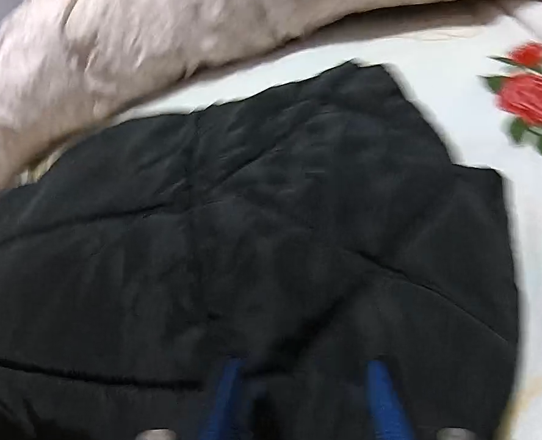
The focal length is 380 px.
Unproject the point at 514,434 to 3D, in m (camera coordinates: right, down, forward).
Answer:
(0.124, 0.106, 0.137)

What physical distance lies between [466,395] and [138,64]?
55.3 centimetres

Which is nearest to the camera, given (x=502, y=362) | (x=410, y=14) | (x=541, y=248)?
(x=502, y=362)

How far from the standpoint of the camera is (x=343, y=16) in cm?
48.0

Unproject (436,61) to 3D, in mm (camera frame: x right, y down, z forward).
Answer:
(179, -185, 367)

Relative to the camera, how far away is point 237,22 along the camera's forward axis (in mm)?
458

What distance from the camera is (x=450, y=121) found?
0.980 feet

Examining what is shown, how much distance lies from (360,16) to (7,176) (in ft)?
2.208

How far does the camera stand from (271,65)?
1.591 feet

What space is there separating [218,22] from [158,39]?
9.0cm

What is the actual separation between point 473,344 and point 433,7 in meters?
0.514

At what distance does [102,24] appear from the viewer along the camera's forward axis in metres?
0.476

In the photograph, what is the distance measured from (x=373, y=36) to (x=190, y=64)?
10.20 inches

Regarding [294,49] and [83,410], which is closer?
[83,410]

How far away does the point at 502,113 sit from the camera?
0.920 feet

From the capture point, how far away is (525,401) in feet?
0.477

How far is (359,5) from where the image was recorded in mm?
439

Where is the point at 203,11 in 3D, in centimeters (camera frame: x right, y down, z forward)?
(-9.6, -28.8, 45.2)

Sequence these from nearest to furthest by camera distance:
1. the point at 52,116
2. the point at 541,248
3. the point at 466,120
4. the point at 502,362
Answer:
the point at 502,362 → the point at 541,248 → the point at 466,120 → the point at 52,116

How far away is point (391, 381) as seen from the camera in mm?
90

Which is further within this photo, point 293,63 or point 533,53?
point 293,63

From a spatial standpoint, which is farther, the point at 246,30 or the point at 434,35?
the point at 246,30

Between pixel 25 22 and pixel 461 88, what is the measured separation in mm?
737
